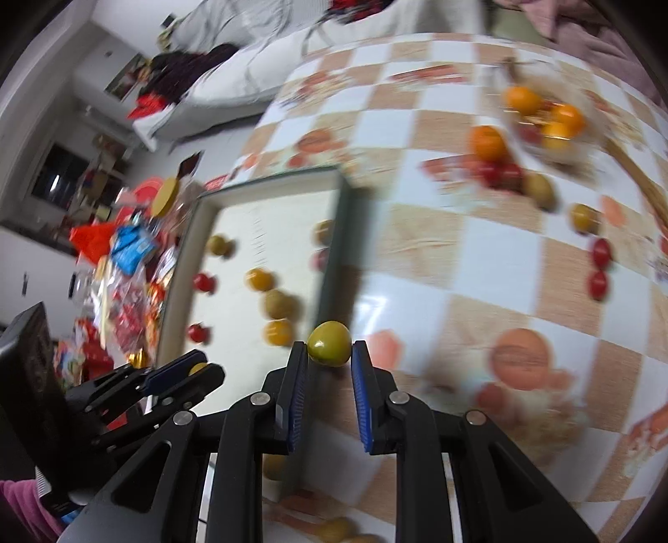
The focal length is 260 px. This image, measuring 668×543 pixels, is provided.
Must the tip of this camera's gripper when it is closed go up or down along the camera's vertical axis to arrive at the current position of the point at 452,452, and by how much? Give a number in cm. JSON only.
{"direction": "down", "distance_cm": 1.8}

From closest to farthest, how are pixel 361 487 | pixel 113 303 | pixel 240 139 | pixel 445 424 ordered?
pixel 445 424
pixel 361 487
pixel 113 303
pixel 240 139

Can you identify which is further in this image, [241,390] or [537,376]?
[241,390]

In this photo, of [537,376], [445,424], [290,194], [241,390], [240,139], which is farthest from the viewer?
[240,139]

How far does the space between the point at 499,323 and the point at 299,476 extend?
20.1 cm

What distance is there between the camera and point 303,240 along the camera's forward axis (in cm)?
23.4

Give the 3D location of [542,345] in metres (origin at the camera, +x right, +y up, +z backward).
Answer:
(0.147, -0.041, -0.126)

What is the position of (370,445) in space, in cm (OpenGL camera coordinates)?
(1.3, -4.9, -6.7)

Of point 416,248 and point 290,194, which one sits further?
point 290,194

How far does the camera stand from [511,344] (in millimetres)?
138

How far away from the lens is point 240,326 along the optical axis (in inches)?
9.49

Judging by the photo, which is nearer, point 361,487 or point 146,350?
point 361,487

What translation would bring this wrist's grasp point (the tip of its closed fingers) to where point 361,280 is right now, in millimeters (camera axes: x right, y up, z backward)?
(25, 40, -73)

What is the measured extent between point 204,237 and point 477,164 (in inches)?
12.84

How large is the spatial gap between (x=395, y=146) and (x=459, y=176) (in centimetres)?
7.2

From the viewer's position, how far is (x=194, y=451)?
58mm

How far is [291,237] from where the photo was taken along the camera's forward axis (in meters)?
0.24

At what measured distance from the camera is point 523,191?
0.506ft

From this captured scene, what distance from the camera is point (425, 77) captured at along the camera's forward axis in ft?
0.74

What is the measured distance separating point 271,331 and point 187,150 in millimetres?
2455

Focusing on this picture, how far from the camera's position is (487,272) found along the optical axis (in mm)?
158

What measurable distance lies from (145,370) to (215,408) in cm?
10.5

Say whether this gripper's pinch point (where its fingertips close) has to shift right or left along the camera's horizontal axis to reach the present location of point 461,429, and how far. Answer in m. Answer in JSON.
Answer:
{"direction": "right", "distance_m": 0.042}

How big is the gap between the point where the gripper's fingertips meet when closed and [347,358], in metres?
0.01

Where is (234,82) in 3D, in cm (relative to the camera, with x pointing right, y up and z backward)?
(-45.1, 97.7, -88.9)

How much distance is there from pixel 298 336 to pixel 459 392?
0.439ft

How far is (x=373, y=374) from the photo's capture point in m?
0.09
